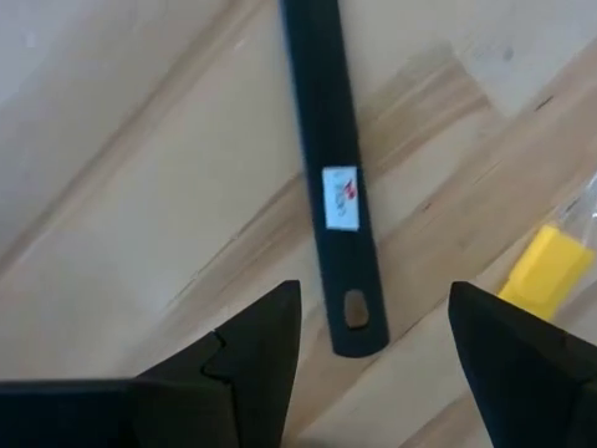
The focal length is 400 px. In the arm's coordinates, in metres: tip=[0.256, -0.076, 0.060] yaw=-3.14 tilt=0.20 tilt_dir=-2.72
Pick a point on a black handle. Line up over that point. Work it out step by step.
Black handle: at (319, 66)
Spot straight below the gripper: (345, 245)
Error right in the picture ≈ -0.009 m
Error up in the picture ≈ 0.065 m
Picture right, in the arm's axes = (cos(yaw), sin(yaw)) = (cos(-3.14), sin(-3.14)) = (-1.000, -0.002)
Picture up, in the arm's axes = (-sin(yaw), cos(yaw)) = (0.002, -1.000)
Move = error right * picture right + error up * picture up = -0.009 * (-1.000, -0.002) + 0.065 * (0.002, -1.000) = (0.009, -0.065) m
New position = tip + move = (0.256, -0.076) + (0.009, -0.065) = (0.265, -0.141) m
Length of the move = sqrt(0.009^2 + (-0.065)^2) = 0.066 m
Already lined up (within 0.02 m)? 0.066 >= 0.02, so no
